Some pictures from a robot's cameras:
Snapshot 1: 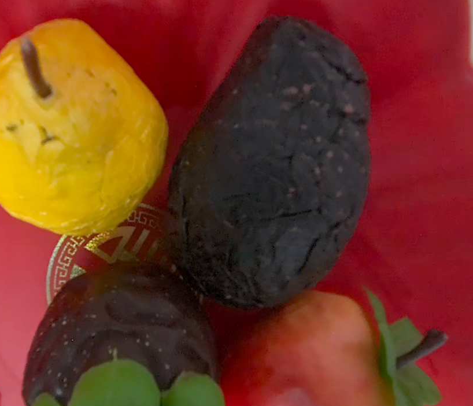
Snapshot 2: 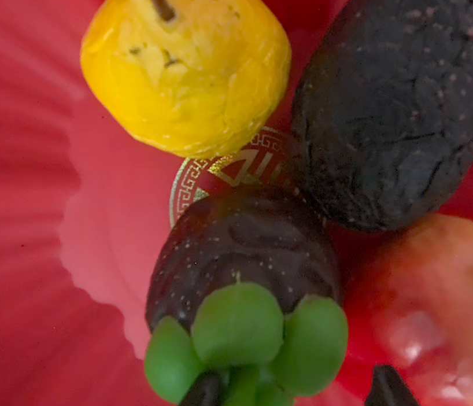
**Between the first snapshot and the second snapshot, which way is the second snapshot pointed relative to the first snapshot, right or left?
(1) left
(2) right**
1

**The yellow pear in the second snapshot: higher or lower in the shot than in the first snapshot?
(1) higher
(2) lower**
1

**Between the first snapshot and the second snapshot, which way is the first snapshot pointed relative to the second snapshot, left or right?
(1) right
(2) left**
1

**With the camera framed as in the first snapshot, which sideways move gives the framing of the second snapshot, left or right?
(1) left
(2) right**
1

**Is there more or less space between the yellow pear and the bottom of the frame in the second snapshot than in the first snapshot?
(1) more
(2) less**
1

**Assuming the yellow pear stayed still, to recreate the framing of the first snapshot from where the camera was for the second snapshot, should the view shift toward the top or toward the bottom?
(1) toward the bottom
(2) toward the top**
2

